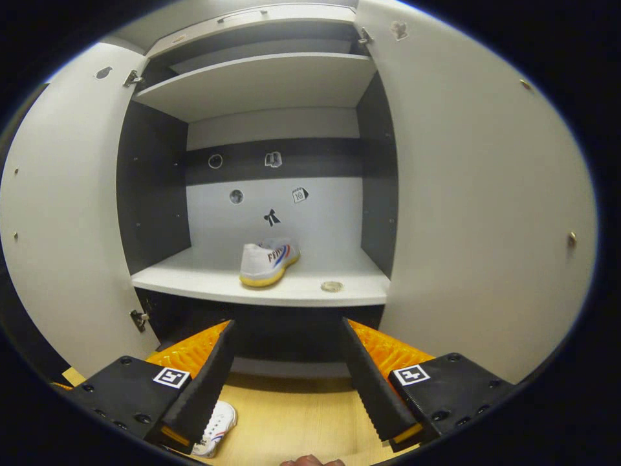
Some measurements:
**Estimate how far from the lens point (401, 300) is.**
Depth: 0.244 meters.

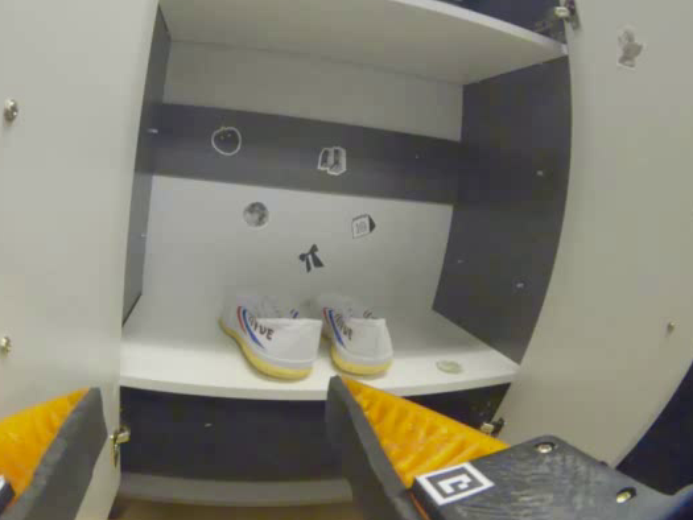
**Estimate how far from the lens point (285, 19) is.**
Depth: 0.454 meters.

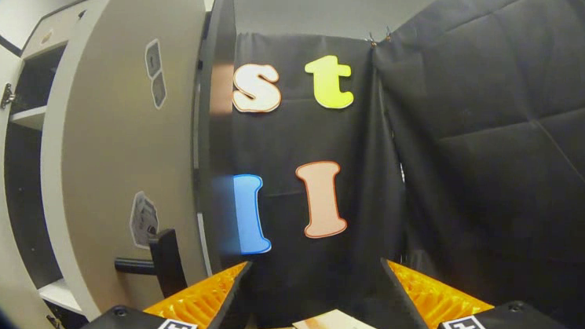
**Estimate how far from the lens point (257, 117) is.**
Depth: 0.857 meters.

